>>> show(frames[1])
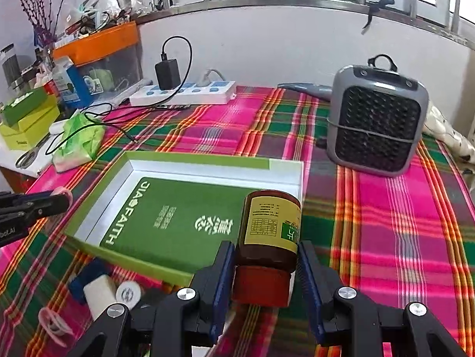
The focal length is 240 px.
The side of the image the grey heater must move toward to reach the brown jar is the left.
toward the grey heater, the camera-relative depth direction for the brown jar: farther
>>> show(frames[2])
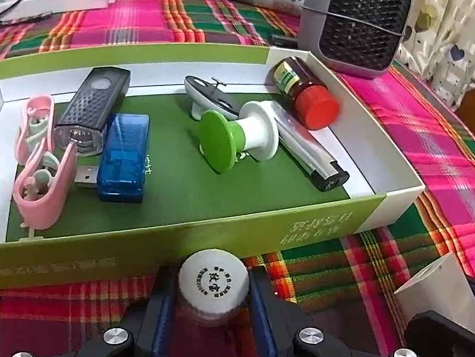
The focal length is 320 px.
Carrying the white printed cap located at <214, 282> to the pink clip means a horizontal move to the left in the frame.
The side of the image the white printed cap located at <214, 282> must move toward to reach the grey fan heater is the right.
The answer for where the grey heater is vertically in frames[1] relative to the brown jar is up.
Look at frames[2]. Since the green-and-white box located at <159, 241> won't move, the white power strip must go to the right in the image to meet it.
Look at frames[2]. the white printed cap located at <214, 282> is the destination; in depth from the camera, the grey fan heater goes closer
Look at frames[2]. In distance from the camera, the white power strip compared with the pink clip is farther.
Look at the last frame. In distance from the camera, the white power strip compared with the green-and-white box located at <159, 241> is farther.
